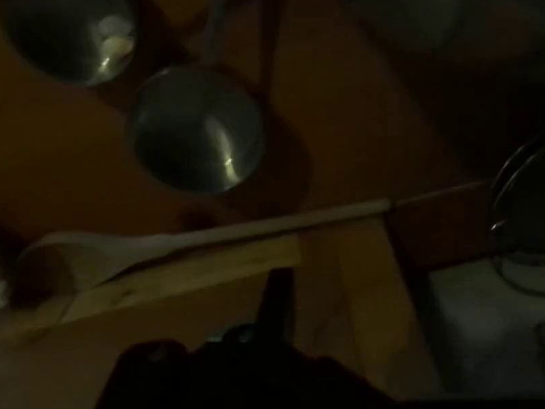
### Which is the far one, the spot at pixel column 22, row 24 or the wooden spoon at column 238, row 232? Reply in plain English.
Looking at the spot at pixel column 22, row 24 and the wooden spoon at column 238, row 232, the one further back is the wooden spoon at column 238, row 232.

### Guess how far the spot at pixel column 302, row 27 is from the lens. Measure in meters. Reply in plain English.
The camera sees the spot at pixel column 302, row 27 at a depth of 0.333m.

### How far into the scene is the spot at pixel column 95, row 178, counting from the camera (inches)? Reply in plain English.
The distance from the camera to the spot at pixel column 95, row 178 is 15.7in.

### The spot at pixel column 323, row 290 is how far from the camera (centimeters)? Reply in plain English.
The distance between the lens and the spot at pixel column 323, row 290 is 36.9cm.

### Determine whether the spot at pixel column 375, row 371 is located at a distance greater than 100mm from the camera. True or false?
True.

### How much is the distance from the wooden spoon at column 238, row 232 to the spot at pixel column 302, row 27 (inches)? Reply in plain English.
The vector from the wooden spoon at column 238, row 232 to the spot at pixel column 302, row 27 has a length of 6.8in.

